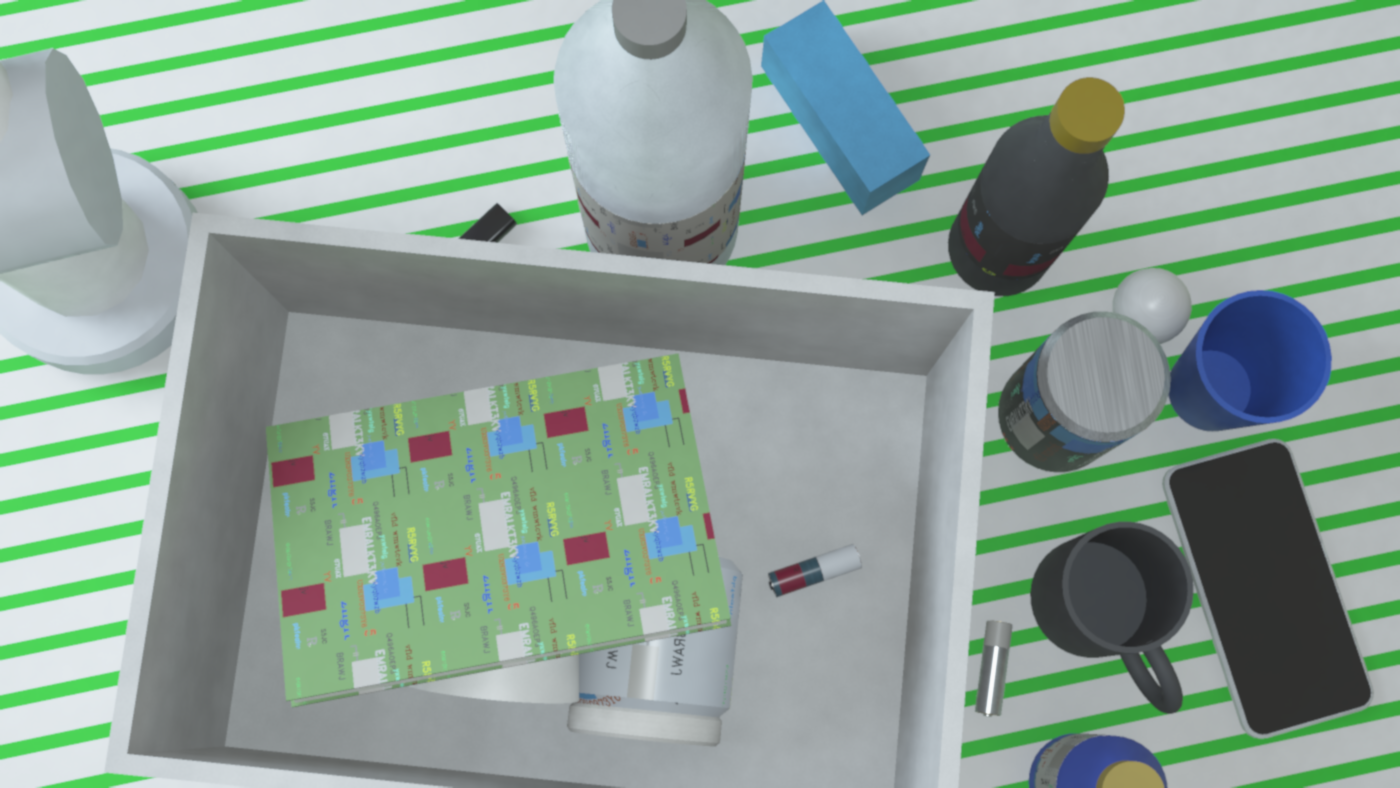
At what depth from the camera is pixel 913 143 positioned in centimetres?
96.1

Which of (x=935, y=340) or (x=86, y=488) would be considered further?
(x=86, y=488)

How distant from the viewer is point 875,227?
100.1 cm

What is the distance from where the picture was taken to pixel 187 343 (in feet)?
2.668

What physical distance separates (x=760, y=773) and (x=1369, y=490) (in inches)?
14.77

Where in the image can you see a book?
[490,530]

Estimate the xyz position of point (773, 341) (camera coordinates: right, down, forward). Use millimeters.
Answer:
(39, -28, 934)

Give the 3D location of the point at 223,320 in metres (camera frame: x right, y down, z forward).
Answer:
(-0.235, -0.036, 0.861)

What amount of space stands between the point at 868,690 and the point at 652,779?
12.7 centimetres

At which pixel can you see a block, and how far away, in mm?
[843,107], 965 mm

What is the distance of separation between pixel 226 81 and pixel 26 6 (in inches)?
5.03

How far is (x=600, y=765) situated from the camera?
0.943 m

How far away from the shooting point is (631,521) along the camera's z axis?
2.693ft

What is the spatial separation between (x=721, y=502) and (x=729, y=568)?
0.259ft

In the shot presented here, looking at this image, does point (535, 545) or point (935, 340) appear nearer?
point (535, 545)

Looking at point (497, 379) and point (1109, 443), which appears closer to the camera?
point (1109, 443)

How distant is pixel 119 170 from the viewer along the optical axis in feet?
3.176

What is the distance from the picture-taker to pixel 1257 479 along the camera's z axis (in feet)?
3.175

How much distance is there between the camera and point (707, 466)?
0.973 meters
